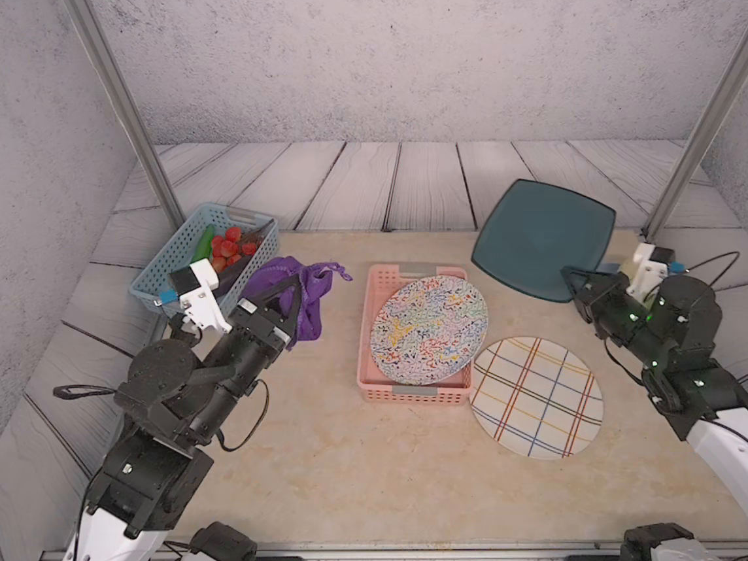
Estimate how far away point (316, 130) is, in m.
1.063
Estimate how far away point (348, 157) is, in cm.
111.8
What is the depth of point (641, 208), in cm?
123.2
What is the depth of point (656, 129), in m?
1.063
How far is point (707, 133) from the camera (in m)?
1.028
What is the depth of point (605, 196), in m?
1.191
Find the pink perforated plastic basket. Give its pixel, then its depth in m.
(375, 381), 0.969 m
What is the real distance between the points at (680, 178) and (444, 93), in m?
0.584
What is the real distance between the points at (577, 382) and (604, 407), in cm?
6.8
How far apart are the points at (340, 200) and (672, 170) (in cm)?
77.6
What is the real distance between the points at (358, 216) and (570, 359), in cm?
59.8
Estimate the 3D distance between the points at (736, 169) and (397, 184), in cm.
69.4
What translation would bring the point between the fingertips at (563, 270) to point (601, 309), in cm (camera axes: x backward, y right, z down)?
8.8, 1.9, 5.2
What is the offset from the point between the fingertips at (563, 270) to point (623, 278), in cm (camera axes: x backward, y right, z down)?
10.4, 4.2, 1.1
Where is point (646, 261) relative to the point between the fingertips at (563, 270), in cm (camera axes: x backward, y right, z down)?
6.8, 9.0, -1.2
